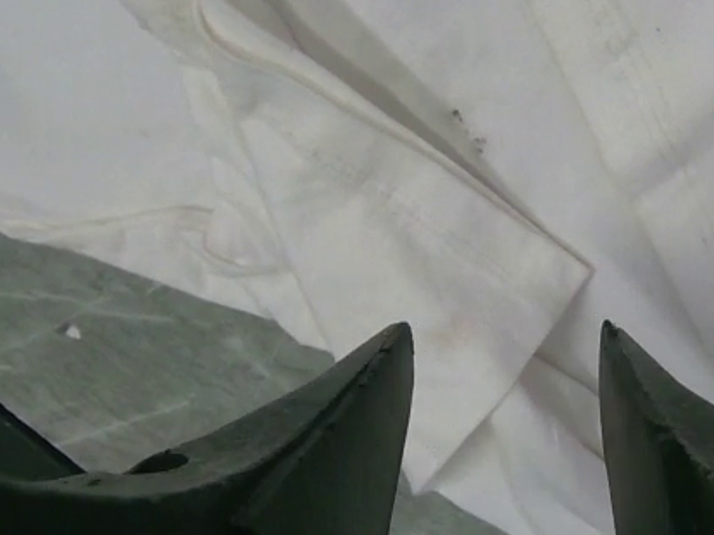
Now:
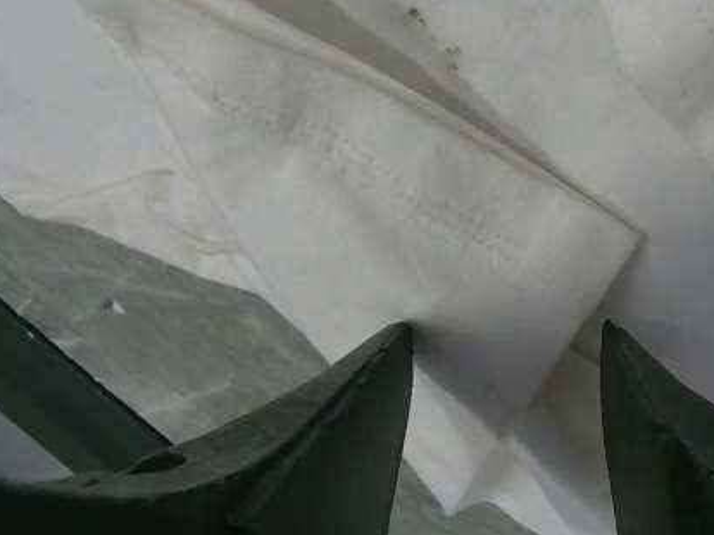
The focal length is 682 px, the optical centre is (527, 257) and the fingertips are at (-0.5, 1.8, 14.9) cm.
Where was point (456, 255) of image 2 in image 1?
[468, 277]
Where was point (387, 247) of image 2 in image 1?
[418, 270]
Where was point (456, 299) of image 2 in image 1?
[462, 310]
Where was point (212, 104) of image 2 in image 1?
[309, 159]
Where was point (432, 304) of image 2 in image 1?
[445, 313]
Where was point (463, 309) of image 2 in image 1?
[466, 318]
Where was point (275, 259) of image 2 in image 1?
[323, 277]
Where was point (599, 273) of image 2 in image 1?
[563, 295]
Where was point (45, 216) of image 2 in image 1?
[38, 241]
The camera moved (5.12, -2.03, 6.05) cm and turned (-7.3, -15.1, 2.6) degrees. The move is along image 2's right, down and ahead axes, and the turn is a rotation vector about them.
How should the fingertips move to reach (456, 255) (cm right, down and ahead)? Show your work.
Match in image 1: (468, 277)
Lens distortion: small
Without the rotation = (468, 277) rotated by (7.3, 15.1, -2.6) degrees = (648, 188)
Disparity in x = 648 - 456 = 192 px
Pixels from centre = 648 - 527 = 121 px
Depth = (focal length * move right - pixels from centre * move ahead) / disparity = (682 * 5.12 - 121 * 6.05) / 192 = (3491.84 - 732.05) / 192 = 2759.79 / 192 = 14.4 cm
Right of the camera = (x - centre x) * depth / focal length = (456 - 527) * 14.4 / 682 = -1.5 cm
Down from the camera = (y - centre y) * depth / focal length = (255 - 257) * 14.4 / 682 = 0.0 cm
Offset = (right, down, depth) - fingertips = (-1.5, 0.0, 14.4) - (-0.5, 1.8, 14.9) = (-1.0, -1.8, -0.5) cm
Between the fingers? maybe
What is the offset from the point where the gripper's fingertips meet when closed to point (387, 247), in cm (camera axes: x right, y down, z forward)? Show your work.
Match in image 1: (418, 270)
Lens distortion: small
Without the rotation = (418, 270) rotated by (7.3, 15.1, -2.6) degrees = (598, 183)
Disparity in x = 598 - 387 = 211 px
Pixels from centre = 598 - 527 = 71 px
Depth = (focal length * move right - pixels from centre * move ahead) / disparity = (682 * 5.12 - 71 * 6.05) / 211 = (3491.84 - 429.55) / 211 = 3062.29 / 211 = 14.5 cm
Right of the camera = (x - centre x) * depth / focal length = (387 - 527) * 14.5 / 682 = -3.0 cm
Down from the camera = (y - centre y) * depth / focal length = (247 - 257) * 14.5 / 682 = -0.2 cm
Offset = (right, down, depth) - fingertips = (-3.0, -0.2, 14.5) - (-0.5, 1.8, 14.9) = (-2.5, -2.0, -0.4) cm
Between the fingers? maybe
